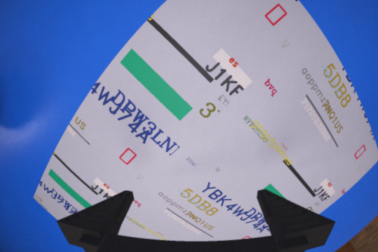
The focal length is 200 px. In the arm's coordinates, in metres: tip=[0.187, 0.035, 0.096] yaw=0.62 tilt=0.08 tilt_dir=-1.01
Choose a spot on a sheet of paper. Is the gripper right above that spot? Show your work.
Sheet of paper: at (214, 114)
Where the gripper would land: (195, 180)
Error right in the image ~ 0.014 m
Error up in the image ~ 0.047 m
Image right, in the arm's axes = (cos(yaw), sin(yaw)) = (cos(0.62), sin(0.62)) = (0.814, 0.581)
Image up, in the arm's axes = (-sin(yaw), cos(yaw)) = (-0.581, 0.814)
Move = error right * image right + error up * image up = 0.014 * (0.814, 0.581) + 0.047 * (-0.581, 0.814) = (-0.016, 0.046) m
Target = tip + move = (0.187, 0.035) + (-0.016, 0.046) = (0.171, 0.081) m
Distance to move = sqrt((-0.016)**2 + 0.046**2) = 0.049 m
Lined up (within 0.02 m)? 0.049 >= 0.02, so no
